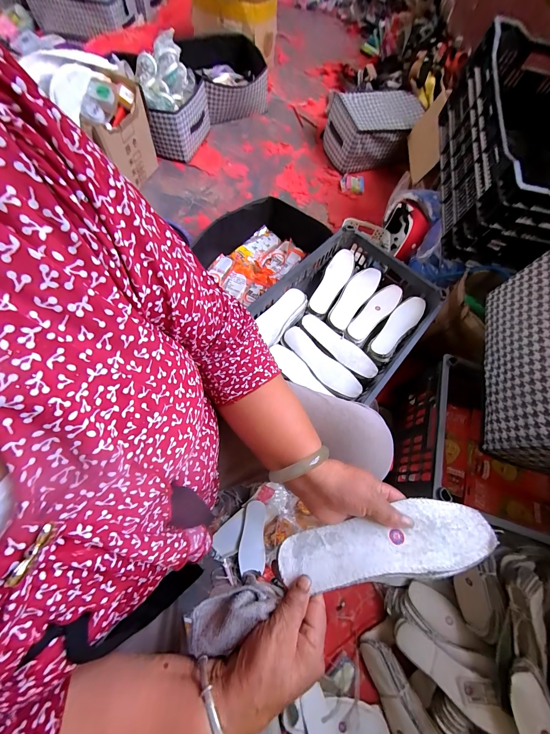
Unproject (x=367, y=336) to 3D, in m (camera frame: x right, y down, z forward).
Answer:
(0.247, -0.081, 0.748)

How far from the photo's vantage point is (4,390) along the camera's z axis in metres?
0.128

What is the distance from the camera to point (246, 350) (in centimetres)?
32.4

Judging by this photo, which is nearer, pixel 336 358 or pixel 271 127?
pixel 336 358

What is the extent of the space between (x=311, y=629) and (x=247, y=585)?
70 mm

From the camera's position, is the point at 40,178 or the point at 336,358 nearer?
the point at 40,178

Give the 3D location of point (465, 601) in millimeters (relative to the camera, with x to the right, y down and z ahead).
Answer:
(418, 514, 613)

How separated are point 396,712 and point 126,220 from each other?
0.977 meters

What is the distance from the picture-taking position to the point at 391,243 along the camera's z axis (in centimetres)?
114.5

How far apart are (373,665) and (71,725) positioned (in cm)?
68.6

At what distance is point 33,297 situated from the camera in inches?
5.42

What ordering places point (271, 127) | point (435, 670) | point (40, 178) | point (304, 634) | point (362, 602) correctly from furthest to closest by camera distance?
point (271, 127) > point (362, 602) > point (435, 670) > point (304, 634) > point (40, 178)

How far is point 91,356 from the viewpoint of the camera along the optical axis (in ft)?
0.530

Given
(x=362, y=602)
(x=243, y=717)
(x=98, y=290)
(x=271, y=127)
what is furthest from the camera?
(x=271, y=127)

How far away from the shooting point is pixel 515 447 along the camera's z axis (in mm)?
524

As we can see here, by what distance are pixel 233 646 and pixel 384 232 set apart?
1205mm

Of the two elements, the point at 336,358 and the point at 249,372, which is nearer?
the point at 249,372

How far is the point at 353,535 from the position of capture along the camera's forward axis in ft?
1.025

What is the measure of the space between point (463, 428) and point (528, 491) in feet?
0.708

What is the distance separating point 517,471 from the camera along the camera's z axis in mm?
764

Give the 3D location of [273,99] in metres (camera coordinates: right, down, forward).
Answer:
(-0.007, -1.537, 1.605)

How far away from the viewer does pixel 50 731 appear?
0.209 meters

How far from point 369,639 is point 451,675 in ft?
0.527
